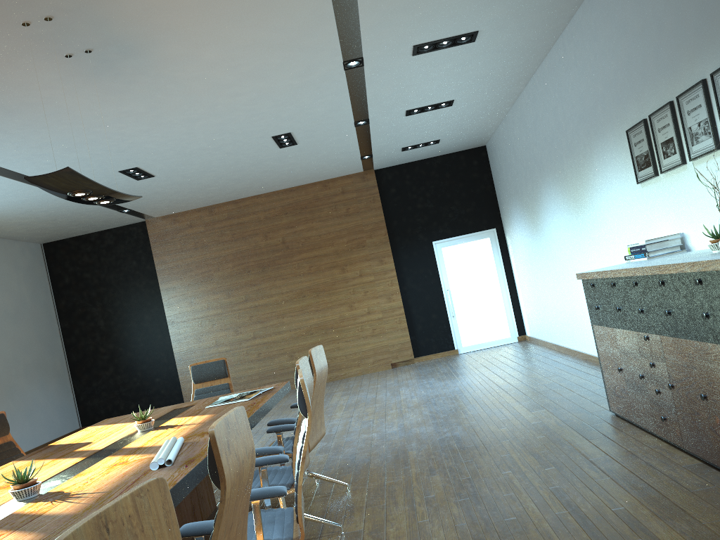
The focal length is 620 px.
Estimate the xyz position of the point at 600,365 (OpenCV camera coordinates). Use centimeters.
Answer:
(205, 57, 531)

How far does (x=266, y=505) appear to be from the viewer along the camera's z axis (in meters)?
3.35

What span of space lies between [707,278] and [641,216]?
8.36 feet

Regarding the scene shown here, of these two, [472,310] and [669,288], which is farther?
[472,310]

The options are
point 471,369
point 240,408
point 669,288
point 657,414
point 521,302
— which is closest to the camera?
point 240,408

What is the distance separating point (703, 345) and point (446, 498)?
1826 millimetres

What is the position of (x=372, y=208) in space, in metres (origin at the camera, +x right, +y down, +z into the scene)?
(0.23, -1.68, 11.61)

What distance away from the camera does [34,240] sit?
11479 mm

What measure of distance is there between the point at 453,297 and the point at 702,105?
7.57 m

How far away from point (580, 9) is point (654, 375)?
375 centimetres

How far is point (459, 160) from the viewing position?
11.6 meters

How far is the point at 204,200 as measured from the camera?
36.6ft

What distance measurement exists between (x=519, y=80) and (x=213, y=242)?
6354 mm

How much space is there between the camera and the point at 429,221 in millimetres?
11668

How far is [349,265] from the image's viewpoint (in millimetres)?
11638

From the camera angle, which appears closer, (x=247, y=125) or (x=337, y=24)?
(x=337, y=24)

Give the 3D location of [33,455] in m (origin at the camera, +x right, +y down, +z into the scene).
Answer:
(-2.35, 1.13, 4.49)

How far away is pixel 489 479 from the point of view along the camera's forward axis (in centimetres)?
430

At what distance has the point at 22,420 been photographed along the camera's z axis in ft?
33.7

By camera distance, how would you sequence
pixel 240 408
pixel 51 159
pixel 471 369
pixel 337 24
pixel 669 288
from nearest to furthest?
1. pixel 240 408
2. pixel 669 288
3. pixel 337 24
4. pixel 51 159
5. pixel 471 369

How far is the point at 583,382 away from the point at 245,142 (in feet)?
16.7

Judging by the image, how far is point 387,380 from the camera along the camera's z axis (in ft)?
33.5

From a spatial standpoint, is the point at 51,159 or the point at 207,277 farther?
the point at 207,277
